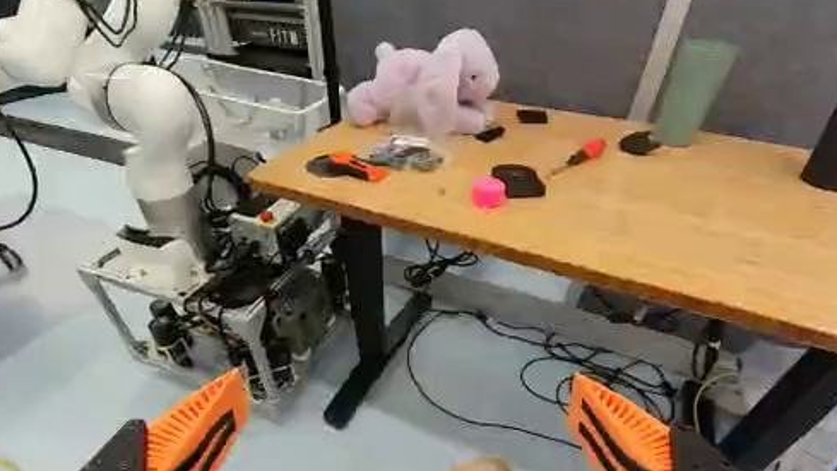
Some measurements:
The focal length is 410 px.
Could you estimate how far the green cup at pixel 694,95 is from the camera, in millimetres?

It's about 715 millimetres away.

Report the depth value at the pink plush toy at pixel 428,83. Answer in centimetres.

It's 73.5 centimetres away.

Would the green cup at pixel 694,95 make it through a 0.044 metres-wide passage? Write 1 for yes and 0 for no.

0

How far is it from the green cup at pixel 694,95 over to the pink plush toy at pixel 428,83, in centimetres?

Estimated: 47.0 centimetres.

